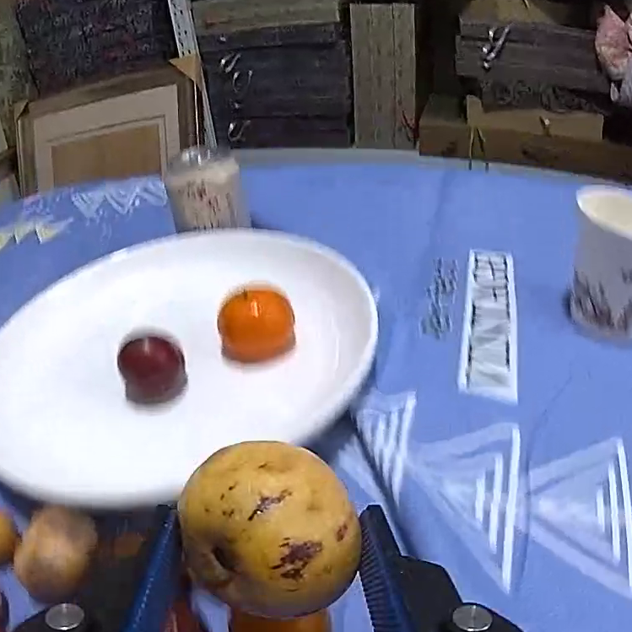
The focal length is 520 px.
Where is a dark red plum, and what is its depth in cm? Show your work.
Position in the image: (152, 365)
Edges: (121, 376), (184, 363)
Span in pixels = √((184 − 121)² + (376 − 363)²) = 64 px
Actual span ≈ 3.6 cm
Depth = focal length × actual span / span in pixels = 520 × 3.6 / 64 = 29.2 cm
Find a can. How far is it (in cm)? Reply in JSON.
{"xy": [205, 192], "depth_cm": 38.2}
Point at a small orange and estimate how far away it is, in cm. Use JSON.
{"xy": [257, 321], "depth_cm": 29.0}
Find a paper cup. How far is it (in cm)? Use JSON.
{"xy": [618, 272], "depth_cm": 25.0}
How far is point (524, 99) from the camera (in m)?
0.980
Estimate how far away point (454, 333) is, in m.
0.312
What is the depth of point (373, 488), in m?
0.238
